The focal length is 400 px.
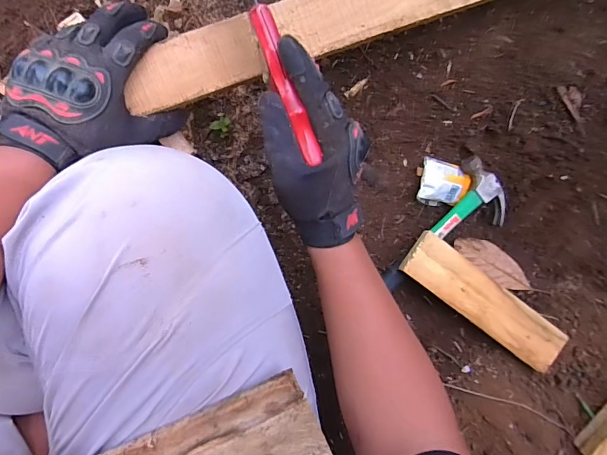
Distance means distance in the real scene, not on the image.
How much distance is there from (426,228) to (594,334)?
0.884 feet

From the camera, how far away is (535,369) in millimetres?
534

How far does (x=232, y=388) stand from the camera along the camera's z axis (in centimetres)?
30.5

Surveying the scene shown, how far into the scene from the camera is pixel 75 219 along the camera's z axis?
0.27m

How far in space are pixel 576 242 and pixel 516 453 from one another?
29.3 cm

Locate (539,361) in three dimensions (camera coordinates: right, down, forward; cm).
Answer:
(30.9, 17.5, 53.3)

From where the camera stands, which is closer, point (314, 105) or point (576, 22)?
point (314, 105)

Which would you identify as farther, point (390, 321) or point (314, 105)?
point (390, 321)

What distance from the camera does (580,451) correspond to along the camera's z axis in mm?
531

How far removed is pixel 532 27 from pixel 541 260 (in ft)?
1.01

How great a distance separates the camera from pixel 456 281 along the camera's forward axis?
519 mm

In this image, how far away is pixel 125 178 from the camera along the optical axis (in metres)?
0.28

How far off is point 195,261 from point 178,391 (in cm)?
9.5

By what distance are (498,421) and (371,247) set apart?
0.28 metres

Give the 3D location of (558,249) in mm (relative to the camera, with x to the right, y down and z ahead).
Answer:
(349, 30, 556)

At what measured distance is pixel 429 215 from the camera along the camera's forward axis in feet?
1.83

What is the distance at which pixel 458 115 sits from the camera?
0.54 m

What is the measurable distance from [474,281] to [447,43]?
1.001 feet

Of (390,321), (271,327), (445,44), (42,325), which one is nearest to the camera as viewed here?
(42,325)

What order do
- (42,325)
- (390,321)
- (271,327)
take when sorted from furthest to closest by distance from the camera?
(390,321)
(271,327)
(42,325)

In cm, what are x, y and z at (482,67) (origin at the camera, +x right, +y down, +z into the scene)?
(23.4, -20.9, 52.7)

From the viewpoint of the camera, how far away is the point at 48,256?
27.3 cm

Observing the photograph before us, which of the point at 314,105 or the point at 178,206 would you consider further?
the point at 314,105
